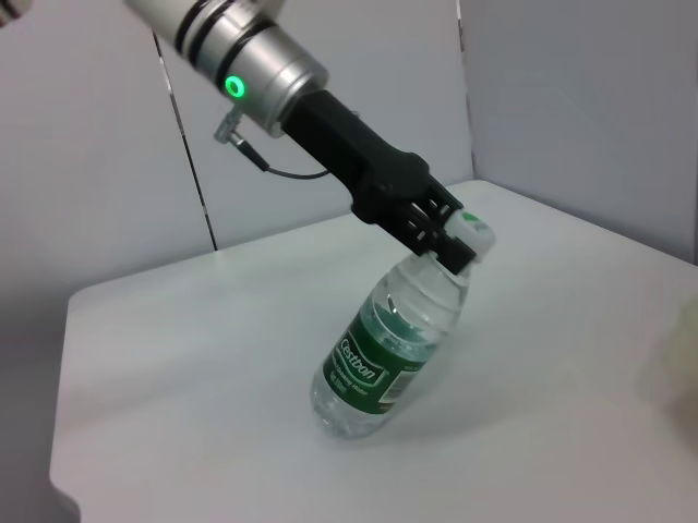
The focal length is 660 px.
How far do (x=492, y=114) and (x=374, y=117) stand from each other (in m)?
0.16

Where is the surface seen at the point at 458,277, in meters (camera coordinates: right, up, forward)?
(0.064, -0.009, 0.416)

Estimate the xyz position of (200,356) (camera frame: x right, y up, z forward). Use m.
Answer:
(-0.151, -0.090, 0.639)

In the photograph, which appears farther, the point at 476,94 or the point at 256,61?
the point at 476,94

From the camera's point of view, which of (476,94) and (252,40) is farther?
(476,94)

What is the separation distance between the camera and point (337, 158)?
40.6cm

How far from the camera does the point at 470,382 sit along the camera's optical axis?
525mm

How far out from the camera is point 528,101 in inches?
32.68

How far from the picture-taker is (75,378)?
64.0 cm

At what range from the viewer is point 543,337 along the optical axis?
0.57m

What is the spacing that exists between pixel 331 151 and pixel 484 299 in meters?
0.30

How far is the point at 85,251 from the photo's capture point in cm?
84.7

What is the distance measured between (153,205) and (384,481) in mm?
552

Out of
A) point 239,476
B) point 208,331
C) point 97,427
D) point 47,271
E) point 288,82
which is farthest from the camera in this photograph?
point 47,271

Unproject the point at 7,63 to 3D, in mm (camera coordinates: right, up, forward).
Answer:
(-388, 222, 741)

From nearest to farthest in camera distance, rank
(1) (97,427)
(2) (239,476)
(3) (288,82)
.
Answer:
1. (3) (288,82)
2. (2) (239,476)
3. (1) (97,427)

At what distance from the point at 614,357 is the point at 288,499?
10.83 inches

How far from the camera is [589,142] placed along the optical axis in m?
0.75

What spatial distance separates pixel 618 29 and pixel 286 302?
43.6 centimetres

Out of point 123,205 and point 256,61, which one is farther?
point 123,205

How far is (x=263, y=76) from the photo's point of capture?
1.307ft

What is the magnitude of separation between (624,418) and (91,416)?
1.407ft

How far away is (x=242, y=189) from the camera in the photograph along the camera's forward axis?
89.9cm
